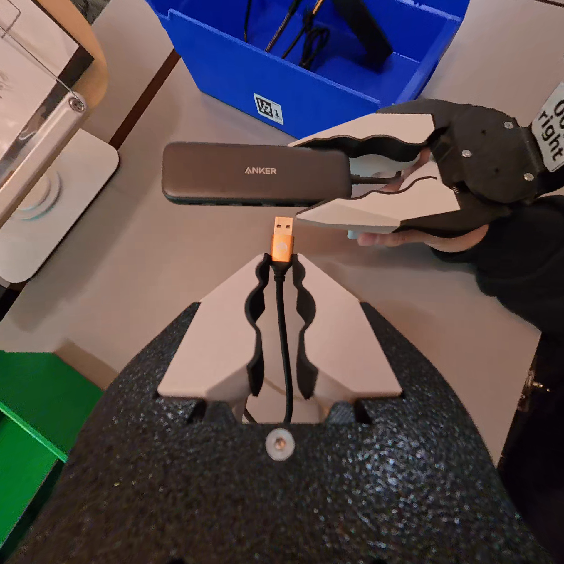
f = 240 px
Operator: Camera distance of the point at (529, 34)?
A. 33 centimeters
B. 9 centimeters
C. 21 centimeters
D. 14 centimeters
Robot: A. 33 centimeters
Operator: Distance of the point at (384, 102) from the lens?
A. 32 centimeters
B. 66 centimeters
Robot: A. 32 centimeters
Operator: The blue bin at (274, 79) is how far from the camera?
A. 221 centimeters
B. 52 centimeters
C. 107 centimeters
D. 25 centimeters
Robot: D. 25 centimeters
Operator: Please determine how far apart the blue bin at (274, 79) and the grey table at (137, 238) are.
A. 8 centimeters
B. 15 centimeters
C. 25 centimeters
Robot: C. 25 centimeters
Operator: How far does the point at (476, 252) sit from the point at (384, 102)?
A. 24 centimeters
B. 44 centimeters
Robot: A. 24 centimeters
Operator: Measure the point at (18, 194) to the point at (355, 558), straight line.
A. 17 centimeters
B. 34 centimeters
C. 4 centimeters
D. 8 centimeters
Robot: B. 34 centimeters
